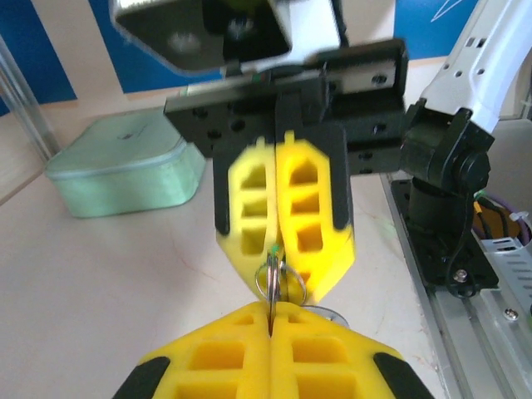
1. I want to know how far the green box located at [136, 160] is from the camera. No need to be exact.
48 cm
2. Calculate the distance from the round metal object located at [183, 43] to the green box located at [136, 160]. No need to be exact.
42 cm
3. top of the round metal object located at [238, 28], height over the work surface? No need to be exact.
28 cm
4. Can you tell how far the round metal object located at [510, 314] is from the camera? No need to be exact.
30 cm
